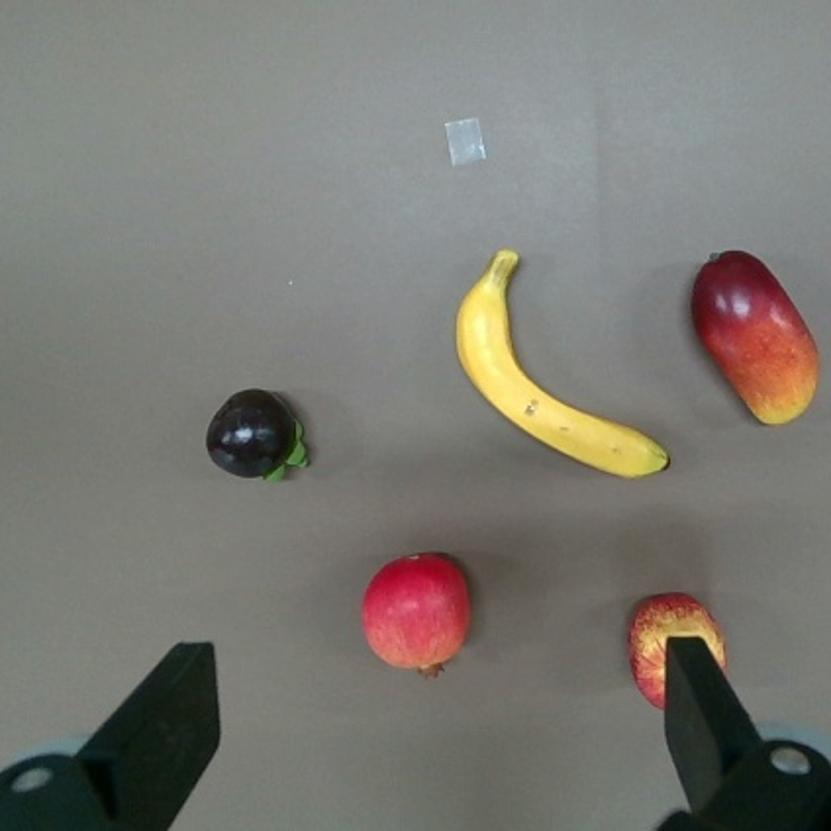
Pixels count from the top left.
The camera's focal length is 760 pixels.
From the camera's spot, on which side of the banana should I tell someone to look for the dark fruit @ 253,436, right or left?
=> Left
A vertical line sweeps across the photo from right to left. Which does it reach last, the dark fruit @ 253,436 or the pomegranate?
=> The dark fruit
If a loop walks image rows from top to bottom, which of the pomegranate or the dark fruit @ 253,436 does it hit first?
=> The dark fruit
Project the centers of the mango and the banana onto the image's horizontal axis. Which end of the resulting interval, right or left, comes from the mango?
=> Right
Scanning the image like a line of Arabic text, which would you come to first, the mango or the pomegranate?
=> The mango
